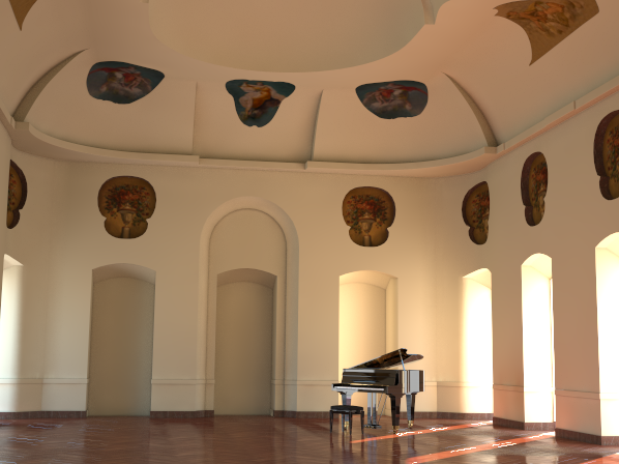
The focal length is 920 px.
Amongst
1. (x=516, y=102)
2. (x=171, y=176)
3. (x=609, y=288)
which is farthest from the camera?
(x=171, y=176)

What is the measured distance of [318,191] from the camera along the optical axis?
20.2 metres

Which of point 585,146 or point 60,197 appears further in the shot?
point 60,197

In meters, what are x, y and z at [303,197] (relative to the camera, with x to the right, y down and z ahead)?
(-0.12, -0.76, 20.13)

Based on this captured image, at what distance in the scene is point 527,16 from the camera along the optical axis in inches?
575

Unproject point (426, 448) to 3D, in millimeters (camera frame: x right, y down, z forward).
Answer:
(1677, 3093, 13139)

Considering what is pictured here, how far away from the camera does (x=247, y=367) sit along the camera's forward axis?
20.5 meters

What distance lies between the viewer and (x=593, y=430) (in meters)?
14.3

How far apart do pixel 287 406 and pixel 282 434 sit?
4468 mm

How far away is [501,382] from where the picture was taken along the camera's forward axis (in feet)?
59.4

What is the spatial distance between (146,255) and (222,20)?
526 centimetres

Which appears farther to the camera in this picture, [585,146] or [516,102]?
[516,102]

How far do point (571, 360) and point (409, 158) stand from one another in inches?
255

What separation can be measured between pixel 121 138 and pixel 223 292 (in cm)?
412

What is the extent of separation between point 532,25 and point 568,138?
6.69 ft

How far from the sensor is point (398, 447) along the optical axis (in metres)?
13.2

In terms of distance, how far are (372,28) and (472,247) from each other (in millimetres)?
5529

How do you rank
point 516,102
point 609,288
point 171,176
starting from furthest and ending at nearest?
point 171,176, point 516,102, point 609,288

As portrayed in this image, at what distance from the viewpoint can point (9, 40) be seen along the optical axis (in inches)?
567

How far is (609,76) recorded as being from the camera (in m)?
14.1

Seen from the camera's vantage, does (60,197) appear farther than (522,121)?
Yes

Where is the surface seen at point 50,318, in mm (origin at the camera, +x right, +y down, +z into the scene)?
(-5325, 1774, 18871)

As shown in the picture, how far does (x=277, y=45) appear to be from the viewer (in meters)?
17.9
